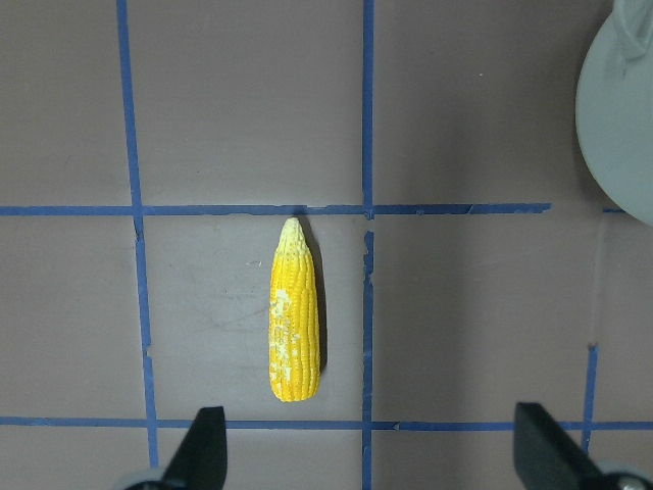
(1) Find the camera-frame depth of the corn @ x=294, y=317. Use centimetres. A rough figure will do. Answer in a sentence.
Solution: In this image, the depth of the corn @ x=294, y=317 is roughly 46 cm.
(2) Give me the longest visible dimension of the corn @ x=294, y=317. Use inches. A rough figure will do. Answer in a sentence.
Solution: Along its longest axis, the corn @ x=294, y=317 measures 7 in.
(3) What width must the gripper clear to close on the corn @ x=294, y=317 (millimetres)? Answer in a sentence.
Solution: A grasp on the corn @ x=294, y=317 requires a jaw opening of about 49 mm.
